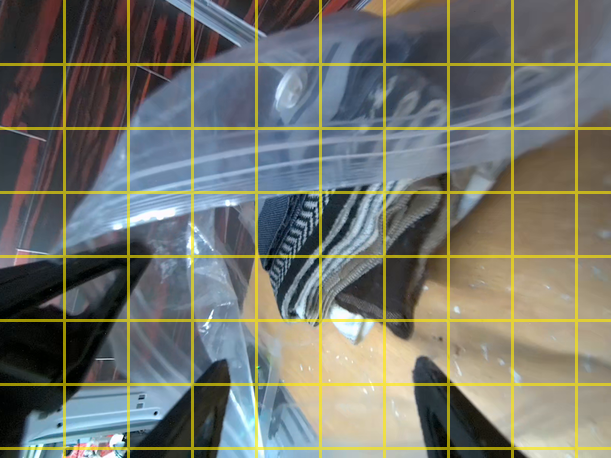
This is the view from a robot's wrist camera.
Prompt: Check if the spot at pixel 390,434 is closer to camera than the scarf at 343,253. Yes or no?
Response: no

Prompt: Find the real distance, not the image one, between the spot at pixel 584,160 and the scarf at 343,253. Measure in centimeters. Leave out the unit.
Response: 18.9

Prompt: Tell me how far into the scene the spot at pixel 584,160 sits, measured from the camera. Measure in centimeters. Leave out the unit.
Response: 18.2

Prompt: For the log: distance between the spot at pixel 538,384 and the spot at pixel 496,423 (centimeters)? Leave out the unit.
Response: 4.4

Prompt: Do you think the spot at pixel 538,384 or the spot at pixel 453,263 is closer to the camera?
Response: spot at pixel 538,384

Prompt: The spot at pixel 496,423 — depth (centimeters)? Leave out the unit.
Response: 19.4

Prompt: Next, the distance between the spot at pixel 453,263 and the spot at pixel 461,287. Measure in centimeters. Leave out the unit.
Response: 2.2

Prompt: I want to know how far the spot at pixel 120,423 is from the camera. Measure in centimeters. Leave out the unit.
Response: 38.5

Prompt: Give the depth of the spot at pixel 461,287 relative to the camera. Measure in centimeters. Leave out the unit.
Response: 23.6

